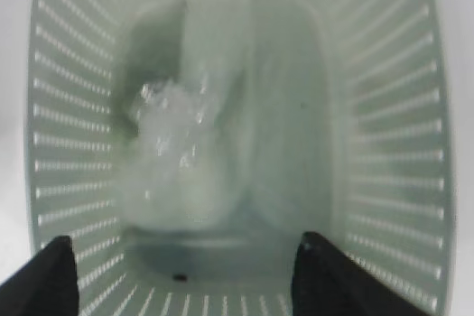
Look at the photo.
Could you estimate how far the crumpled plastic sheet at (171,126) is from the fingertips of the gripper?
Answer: 138 millimeters.
